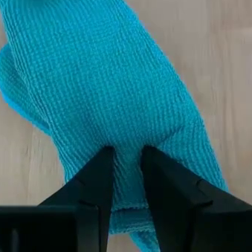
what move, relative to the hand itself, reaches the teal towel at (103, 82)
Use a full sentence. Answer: For the tool tip to get to the teal towel at (103, 82), move it 1.1 centimeters left, 3.6 centimeters up and 0.5 centimeters forward.
